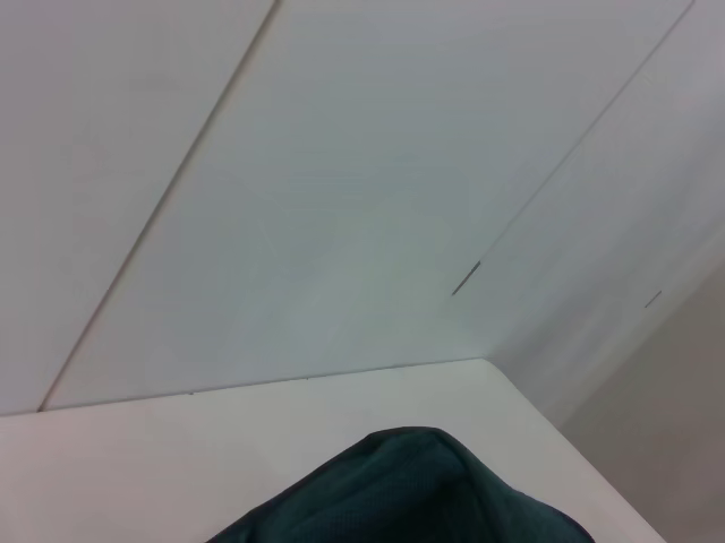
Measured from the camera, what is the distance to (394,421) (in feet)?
2.132

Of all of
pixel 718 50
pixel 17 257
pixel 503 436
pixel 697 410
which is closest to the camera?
pixel 17 257

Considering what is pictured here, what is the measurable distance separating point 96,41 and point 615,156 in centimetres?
53.6

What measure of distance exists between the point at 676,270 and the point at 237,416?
97.2 cm

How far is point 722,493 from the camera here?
4.772ft

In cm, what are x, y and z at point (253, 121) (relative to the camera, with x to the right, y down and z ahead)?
(-5.1, -7.7, 34.7)

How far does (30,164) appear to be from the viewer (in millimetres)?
290

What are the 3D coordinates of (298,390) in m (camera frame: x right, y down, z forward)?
(-0.049, 0.100, 0.591)

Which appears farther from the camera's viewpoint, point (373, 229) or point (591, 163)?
point (591, 163)

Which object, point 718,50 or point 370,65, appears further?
point 718,50

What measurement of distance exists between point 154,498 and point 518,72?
354mm

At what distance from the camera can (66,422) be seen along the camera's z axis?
417mm

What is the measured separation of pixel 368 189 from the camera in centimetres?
45.5

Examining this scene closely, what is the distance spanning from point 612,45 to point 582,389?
114.7 cm

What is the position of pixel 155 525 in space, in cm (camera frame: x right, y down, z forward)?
(-11.4, 14.4, 39.8)

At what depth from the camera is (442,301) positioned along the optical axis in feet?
2.218

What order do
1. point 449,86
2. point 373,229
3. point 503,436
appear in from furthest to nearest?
point 503,436 → point 373,229 → point 449,86

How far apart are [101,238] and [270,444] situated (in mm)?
233

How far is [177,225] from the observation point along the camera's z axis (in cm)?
36.9

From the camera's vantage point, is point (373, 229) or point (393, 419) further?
point (393, 419)

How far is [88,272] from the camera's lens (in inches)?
13.95

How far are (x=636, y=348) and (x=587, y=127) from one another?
106.1 centimetres

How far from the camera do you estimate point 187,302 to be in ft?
1.389
